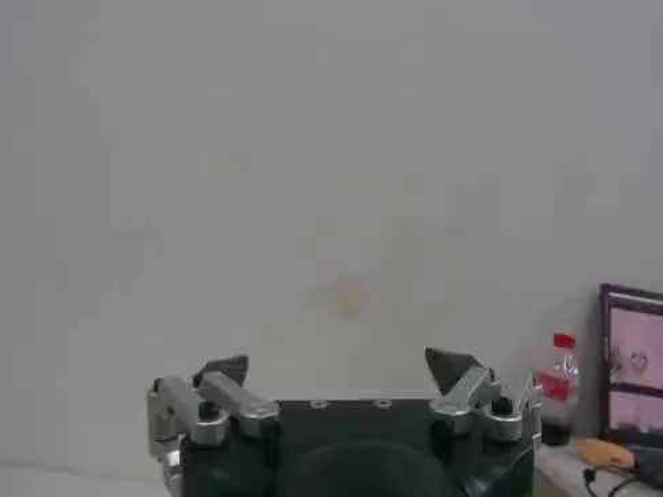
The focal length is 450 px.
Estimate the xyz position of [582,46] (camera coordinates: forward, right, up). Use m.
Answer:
(0.695, 0.385, 0.309)

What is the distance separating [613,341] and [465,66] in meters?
0.47

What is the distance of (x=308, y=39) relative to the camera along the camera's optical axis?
2.141 feet

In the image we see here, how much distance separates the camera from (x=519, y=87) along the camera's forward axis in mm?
686

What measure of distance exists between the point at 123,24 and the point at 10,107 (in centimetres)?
19.8

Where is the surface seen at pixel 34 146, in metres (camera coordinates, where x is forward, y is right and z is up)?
(0.623, -0.422, 0.145)

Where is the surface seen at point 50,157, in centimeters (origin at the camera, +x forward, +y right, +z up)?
(62.5, -40.0, 13.0)

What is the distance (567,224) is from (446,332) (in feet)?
0.83

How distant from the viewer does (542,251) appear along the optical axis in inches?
27.43

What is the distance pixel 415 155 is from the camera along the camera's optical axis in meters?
0.67

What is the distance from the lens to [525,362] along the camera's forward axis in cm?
69.7

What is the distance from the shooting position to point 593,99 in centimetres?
70.0

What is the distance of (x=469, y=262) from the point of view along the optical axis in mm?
685

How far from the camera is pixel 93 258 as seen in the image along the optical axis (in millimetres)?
632

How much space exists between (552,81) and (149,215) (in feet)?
2.09

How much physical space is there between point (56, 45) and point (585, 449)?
0.92 meters

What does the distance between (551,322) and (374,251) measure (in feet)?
0.99

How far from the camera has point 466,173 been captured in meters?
0.68

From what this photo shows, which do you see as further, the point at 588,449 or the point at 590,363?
the point at 590,363
